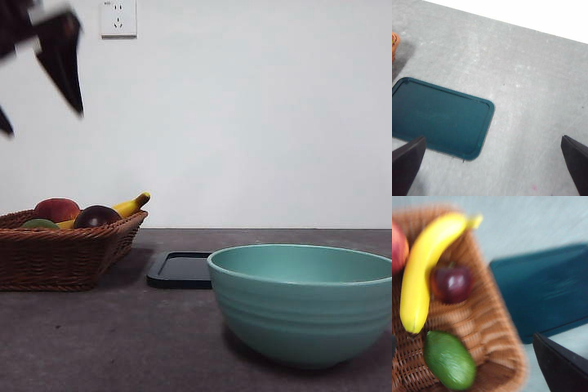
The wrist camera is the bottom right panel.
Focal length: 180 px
Input: Tell me how far the end effector's fingertips are from the avocado at (448, 359). Tell me briefly.
Output: 123 mm from the fingertips.
